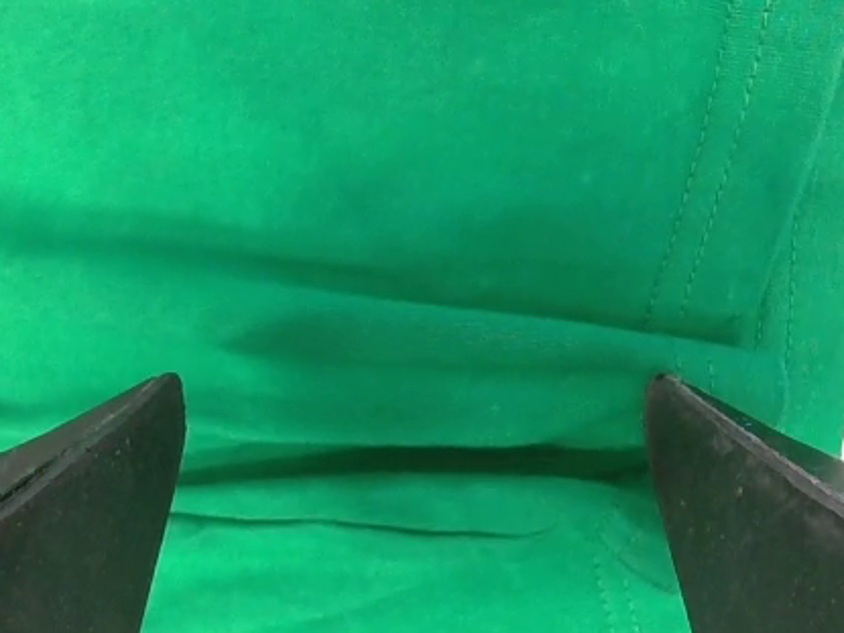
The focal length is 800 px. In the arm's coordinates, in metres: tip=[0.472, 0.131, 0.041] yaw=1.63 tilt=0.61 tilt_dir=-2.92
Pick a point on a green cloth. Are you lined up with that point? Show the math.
Green cloth: pixel (417, 178)
Spot straight below the gripper: (424, 358)
Offset right in the picture ≈ -0.002 m
Offset up in the picture ≈ 0.038 m
Picture right, in the arm's axes = (cos(yaw), sin(yaw)) = (cos(1.63), sin(1.63)) = (-0.059, 0.998)
Picture up, in the arm's axes = (-sin(yaw), cos(yaw)) = (-0.998, -0.059)
Move = offset right * picture right + offset up * picture up = -0.002 * (-0.059, 0.998) + 0.038 * (-0.998, -0.059) = (-0.038, -0.004) m
Goal = tip + move = (0.472, 0.131) + (-0.038, -0.004) = (0.434, 0.127) m
Distance to move = sqrt((-0.038)^2 + (-0.004)^2) = 0.038 m
Lined up (within 0.02 m)? 0.038 >= 0.02, so no
